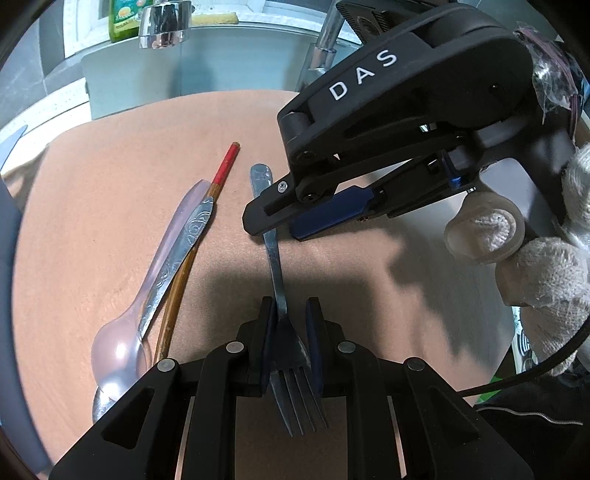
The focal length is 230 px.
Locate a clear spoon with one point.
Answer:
(122, 343)

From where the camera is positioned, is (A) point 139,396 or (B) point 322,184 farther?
(B) point 322,184

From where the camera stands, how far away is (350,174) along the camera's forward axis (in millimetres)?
80

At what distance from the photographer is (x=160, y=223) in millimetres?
117

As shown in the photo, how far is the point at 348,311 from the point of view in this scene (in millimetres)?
123

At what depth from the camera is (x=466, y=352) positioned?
130mm

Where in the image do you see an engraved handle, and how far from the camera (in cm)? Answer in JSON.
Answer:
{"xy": [177, 259], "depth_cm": 11.0}

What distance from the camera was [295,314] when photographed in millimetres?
116

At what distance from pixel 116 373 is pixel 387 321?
15.6 centimetres

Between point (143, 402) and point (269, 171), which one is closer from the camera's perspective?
point (143, 402)

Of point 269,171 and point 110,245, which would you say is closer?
point 110,245

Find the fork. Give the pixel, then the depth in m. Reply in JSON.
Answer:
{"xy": [277, 266], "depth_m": 0.125}

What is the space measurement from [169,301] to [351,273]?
0.103 m

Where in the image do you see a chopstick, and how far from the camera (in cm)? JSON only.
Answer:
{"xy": [218, 185], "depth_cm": 13.6}

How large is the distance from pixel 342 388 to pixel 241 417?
0.057 meters

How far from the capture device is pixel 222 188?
0.455ft

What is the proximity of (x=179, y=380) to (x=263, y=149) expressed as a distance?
0.160 metres

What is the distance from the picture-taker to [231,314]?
0.353ft

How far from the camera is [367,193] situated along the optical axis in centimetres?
11.8

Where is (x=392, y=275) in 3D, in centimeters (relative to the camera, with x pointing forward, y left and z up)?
(14.0, -6.7, -2.0)

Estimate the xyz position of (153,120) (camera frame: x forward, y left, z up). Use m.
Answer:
(0.152, 0.123, 0.111)
